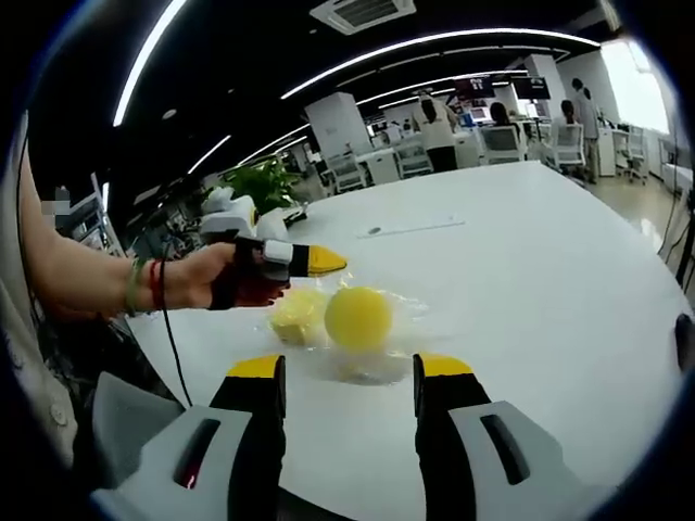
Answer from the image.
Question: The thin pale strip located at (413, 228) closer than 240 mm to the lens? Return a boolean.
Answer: False

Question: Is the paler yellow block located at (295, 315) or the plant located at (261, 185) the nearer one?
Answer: paler yellow block

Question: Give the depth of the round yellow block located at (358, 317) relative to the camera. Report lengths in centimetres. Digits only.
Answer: 26

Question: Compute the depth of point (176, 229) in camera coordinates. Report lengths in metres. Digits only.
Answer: 4.78

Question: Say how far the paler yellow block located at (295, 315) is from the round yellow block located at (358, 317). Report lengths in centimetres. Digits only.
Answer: 14

